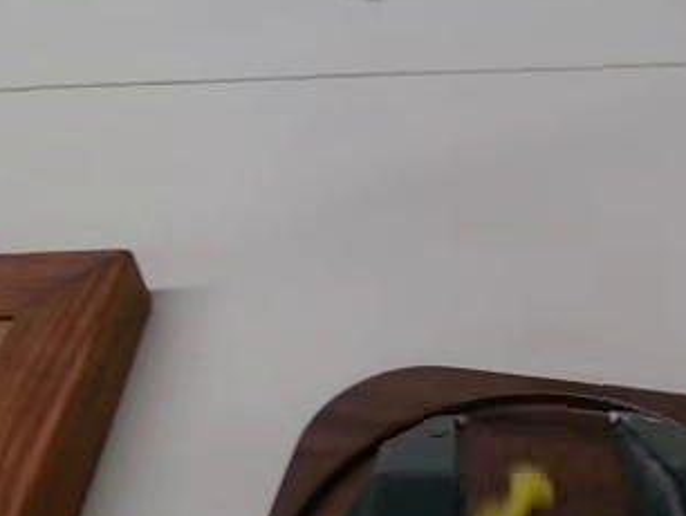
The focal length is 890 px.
Input: Depth estimate for the yellow pushpin @ [516, 512], please. [cm] Tell me briefly.
Output: The yellow pushpin @ [516, 512] is at a depth of 13.6 cm.
Input: Range to the spot at pixel [256, 333]? [cm] Use a full sentence.
Output: The distance from the camera to the spot at pixel [256, 333] comes out to 18.5 cm.
Input: how far between the spot at pixel [440, 420] and the yellow pushpin @ [516, 512]
[cm] Answer in a sentence.
Output: A string stretched from the spot at pixel [440, 420] to the yellow pushpin @ [516, 512] would measure 5.3 cm.
Input: what depth is the spot at pixel [355, 364] at
[cm] Answer in a sentence.
Output: The camera sees the spot at pixel [355, 364] at a depth of 17.4 cm.
Input: Tell me if the spot at pixel [557, 277] is nearer to the camera than 8 cm. (Y/N)
Output: N
